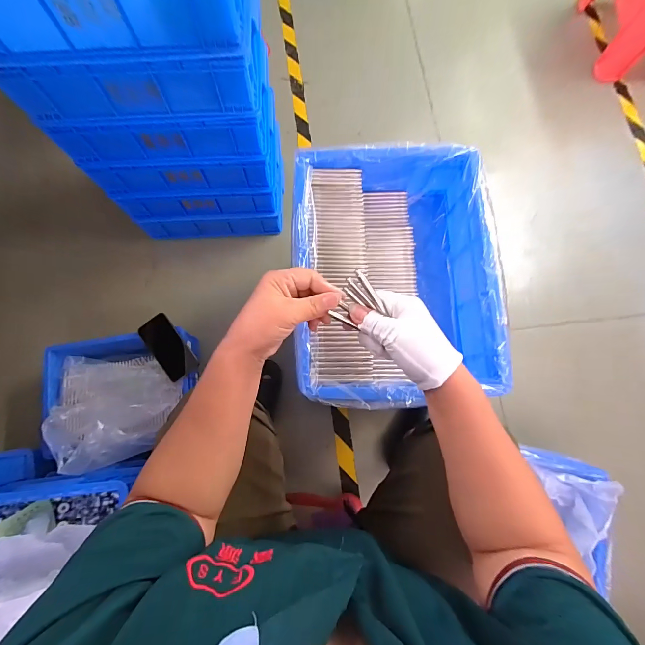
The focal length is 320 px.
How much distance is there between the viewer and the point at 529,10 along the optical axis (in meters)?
1.105

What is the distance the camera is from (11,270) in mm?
960

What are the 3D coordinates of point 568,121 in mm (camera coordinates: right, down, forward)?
(758, -618, 1062)

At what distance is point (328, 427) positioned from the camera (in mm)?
840

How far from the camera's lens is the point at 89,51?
464mm

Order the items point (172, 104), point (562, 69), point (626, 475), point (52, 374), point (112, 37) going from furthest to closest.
point (562, 69)
point (626, 475)
point (52, 374)
point (172, 104)
point (112, 37)

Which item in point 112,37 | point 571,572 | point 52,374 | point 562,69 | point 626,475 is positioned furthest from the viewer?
point 562,69

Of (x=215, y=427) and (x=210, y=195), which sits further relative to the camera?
(x=210, y=195)

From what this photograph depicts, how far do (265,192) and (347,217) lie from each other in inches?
12.56

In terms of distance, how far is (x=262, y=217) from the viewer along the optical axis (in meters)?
0.879

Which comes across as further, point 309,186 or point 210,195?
point 210,195

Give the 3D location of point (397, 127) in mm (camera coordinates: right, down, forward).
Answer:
(238, -622, 1070)

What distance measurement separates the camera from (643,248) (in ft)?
3.183

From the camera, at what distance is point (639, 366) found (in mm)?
942

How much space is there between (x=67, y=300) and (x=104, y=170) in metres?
0.619

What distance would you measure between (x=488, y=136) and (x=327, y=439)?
1.113 meters

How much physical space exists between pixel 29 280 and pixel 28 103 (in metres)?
0.701

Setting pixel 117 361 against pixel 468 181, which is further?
pixel 117 361

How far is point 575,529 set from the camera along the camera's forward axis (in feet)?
2.359

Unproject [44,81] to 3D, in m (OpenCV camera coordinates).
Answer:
(-0.433, -0.373, 0.488)

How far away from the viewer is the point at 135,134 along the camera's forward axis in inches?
23.68

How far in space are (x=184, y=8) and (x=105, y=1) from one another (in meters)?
0.097

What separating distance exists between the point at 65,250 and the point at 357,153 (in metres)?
1.042
